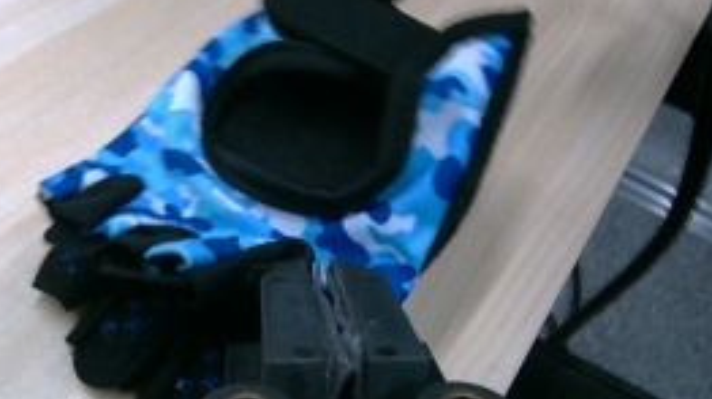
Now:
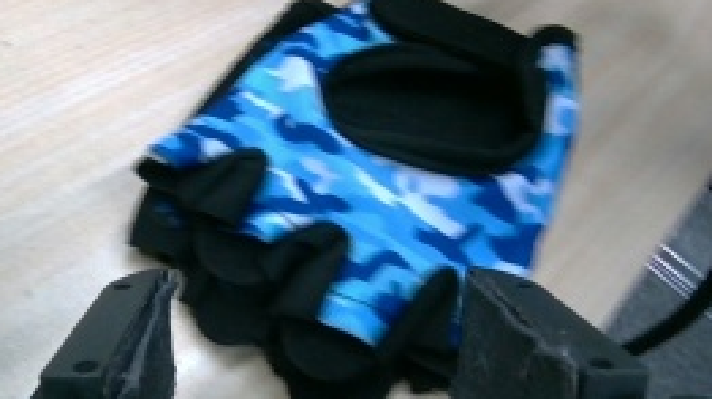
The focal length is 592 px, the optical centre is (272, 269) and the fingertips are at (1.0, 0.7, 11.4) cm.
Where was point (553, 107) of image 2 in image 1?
[427, 128]
